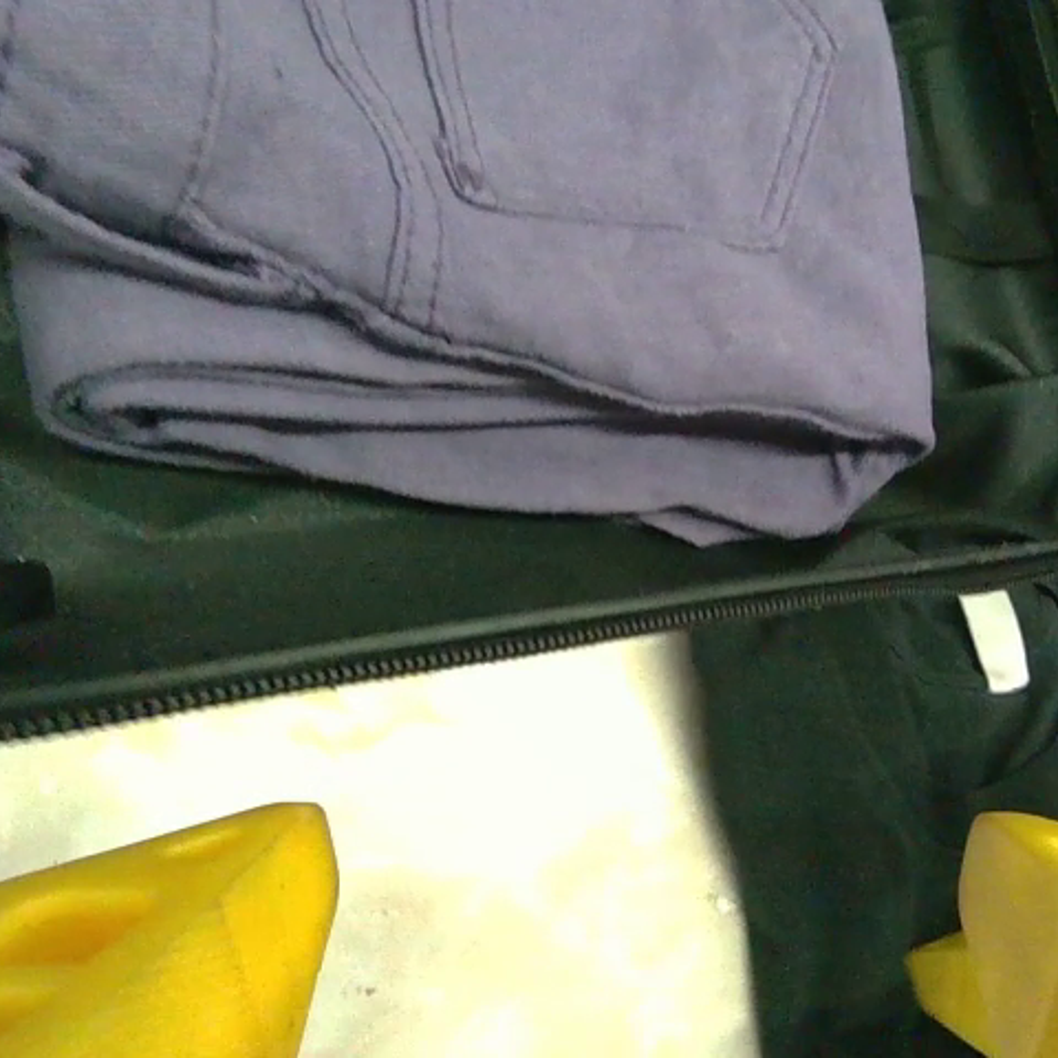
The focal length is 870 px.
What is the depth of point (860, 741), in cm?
29.1
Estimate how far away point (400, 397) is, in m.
0.200
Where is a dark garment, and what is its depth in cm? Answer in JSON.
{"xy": [860, 739], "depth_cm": 29.2}
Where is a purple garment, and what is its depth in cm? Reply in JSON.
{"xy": [508, 254], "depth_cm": 19.7}
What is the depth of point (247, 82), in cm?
15.5
